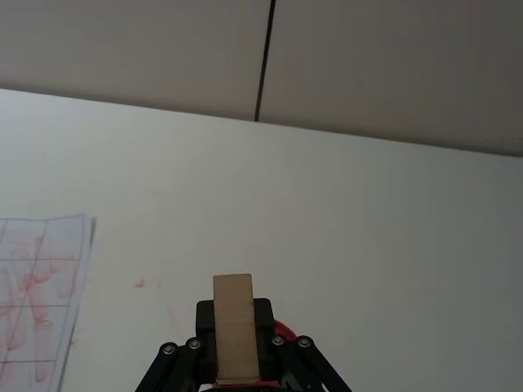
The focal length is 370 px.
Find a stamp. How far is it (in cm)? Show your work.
Pixel: (234, 327)
Opposite edges: (215, 330), (254, 328)
Size in pixels = sqrt((254 - 215)^2 + (330 - 328)^2) = 39 px
Physical size: about 1.6 cm
Distance = focal length * physical size / size in pixels = 370 * 1.6 / 39 = 15.2 cm
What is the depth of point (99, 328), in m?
0.253
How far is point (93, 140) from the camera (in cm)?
35.6
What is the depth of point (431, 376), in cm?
25.2
